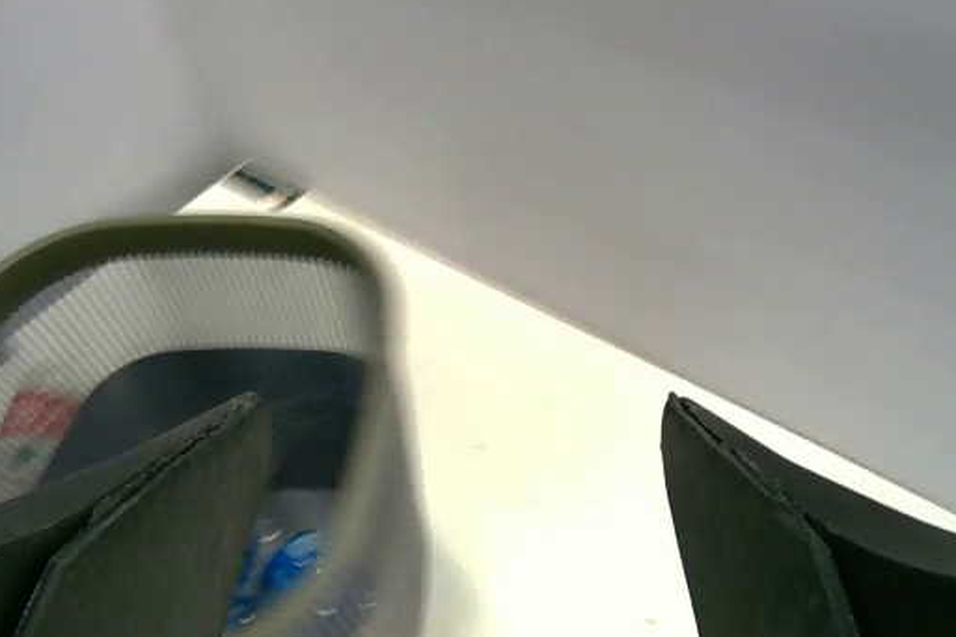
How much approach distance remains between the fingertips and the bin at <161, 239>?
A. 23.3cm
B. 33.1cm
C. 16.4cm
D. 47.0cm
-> A
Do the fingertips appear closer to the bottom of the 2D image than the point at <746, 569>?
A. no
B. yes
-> A
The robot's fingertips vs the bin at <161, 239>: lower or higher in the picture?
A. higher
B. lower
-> B
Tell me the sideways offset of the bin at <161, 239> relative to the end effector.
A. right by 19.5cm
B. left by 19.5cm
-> B
